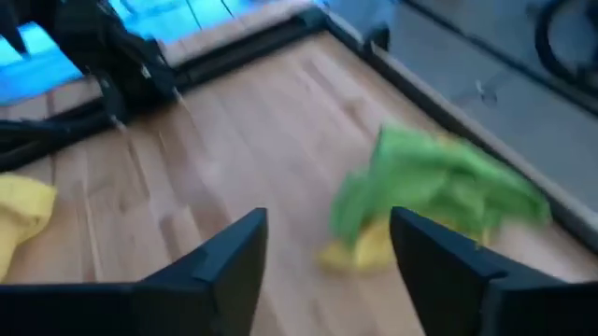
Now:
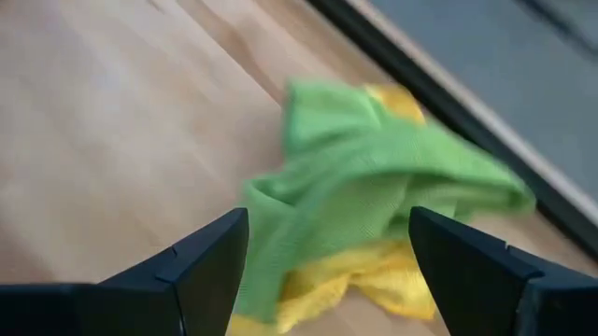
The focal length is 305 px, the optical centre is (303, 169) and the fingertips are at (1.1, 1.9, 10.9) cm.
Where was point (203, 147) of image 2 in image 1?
[320, 158]
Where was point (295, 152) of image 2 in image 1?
[379, 159]
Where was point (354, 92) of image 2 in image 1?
[421, 131]
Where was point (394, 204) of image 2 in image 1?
[437, 185]
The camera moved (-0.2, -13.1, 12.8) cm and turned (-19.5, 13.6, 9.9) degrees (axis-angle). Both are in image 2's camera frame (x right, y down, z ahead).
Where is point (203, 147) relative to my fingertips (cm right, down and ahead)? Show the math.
Match in image 1: (320, 158)
Lens distortion: small
With the camera's turn undone = (320, 158) rotated by (19.5, -13.6, -9.9) degrees = (233, 51)
Shift in y = 51 - 147 = -96 px
Pixels from centre = 51 - 169 = -118 px
Depth = (focal length * move down - pixels from centre * move ahead) / shift = (305 * (-13.1) - (-118) * 12.8) / (-96) = (-3995.5 - (-1510.4)) / (-96) = -2485.1 / (-96) = 25.9 cm
Right of the camera = (x - centre x) * depth / focal length = (203 - 303) * 25.9 / 305 = -8.5 cm
Down from the camera = (y - centre y) * depth / focal length = (147 - 169) * 25.9 / 305 = -1.9 cm
Offset = (right, down, depth) - fingertips = (-8.5, -1.9, 25.9) - (1.1, 1.9, 10.9) = (-9.6, -3.8, 15.0) cm
Between the fingers? no
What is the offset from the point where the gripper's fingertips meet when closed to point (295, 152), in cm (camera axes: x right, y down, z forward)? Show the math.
Match in image 1: (379, 159)
Lens distortion: small
With the camera's turn undone = (379, 159) rotated by (19.5, -13.6, -9.9) degrees = (295, 44)
Shift in y = 44 - 152 = -108 px
Pixels from centre = 44 - 169 = -125 px
Depth = (focal length * move down - pixels from centre * move ahead) / shift = (305 * (-13.1) - (-125) * 12.8) / (-108) = (-3995.5 - (-1600)) / (-108) = -2395.5 / (-108) = 22.2 cm
Right of the camera = (x - centre x) * depth / focal length = (295 - 303) * 22.2 / 305 = -0.6 cm
Down from the camera = (y - centre y) * depth / focal length = (152 - 169) * 22.2 / 305 = -1.2 cm
Offset = (right, down, depth) - fingertips = (-0.6, -1.2, 22.2) - (1.1, 1.9, 10.9) = (-1.7, -3.1, 11.3) cm
Between the fingers? no
